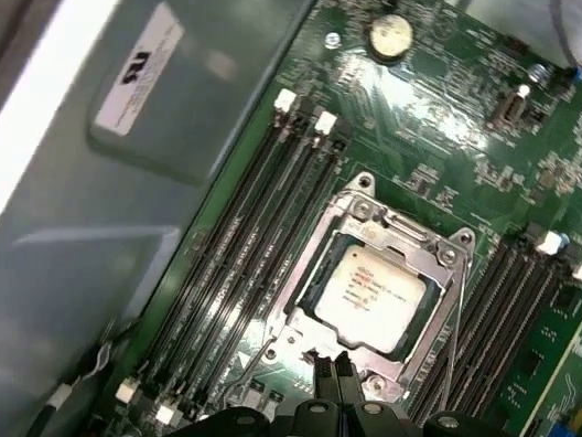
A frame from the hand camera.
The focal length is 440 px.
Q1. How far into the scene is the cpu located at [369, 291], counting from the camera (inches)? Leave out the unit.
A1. 7.9

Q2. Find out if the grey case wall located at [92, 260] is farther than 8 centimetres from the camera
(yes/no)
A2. Yes

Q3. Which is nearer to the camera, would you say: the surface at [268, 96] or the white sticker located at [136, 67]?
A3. white sticker located at [136, 67]

